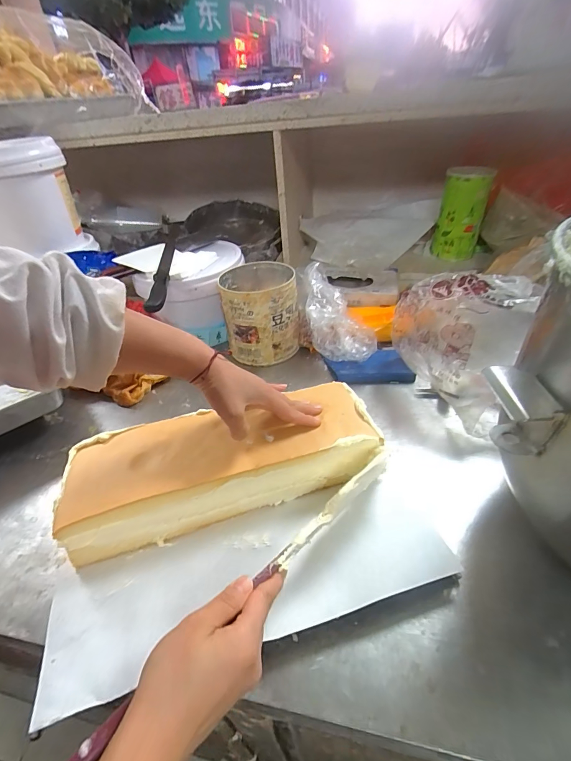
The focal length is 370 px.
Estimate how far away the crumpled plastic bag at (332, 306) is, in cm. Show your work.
Opposite edges: (304, 272), (370, 356)
True size ≈ 19.5 cm
Size in the image = √((370 − 304)² + (356 − 272)²) = 107 px
Depth = focal length × true size / size in the image = 370 × 19.5 / 107 = 67.4 cm
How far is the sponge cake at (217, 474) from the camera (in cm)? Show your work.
Opposite edges: (52, 518), (372, 420)
True size ≈ 39.7 cm
Size in the image = √((372 − 52)² + (518 − 420)²) = 335 px
Depth = focal length × true size / size in the image = 370 × 39.7 / 335 = 43.8 cm
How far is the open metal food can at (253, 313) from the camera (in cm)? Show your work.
Opposite edges: (258, 262), (258, 367)
True size ≈ 20.9 cm
Size in the image = 367 − 262 = 105 px
Depth = focal length × true size / size in the image = 370 × 20.9 / 105 = 73.6 cm
